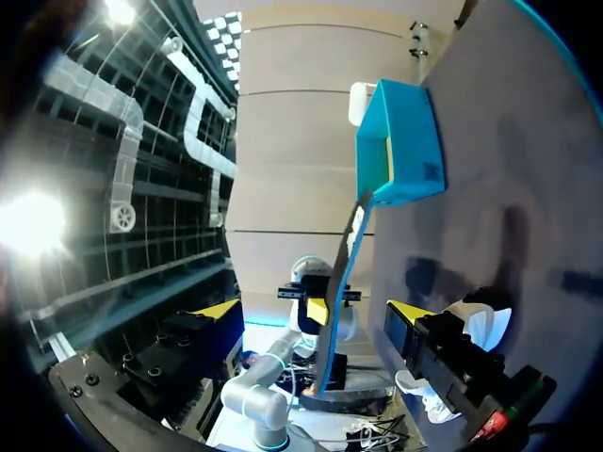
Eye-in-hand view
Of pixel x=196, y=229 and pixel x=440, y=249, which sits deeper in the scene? Pixel x=196, y=229.
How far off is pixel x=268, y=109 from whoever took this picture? 166 centimeters.
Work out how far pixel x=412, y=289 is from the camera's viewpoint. 54 centimeters.
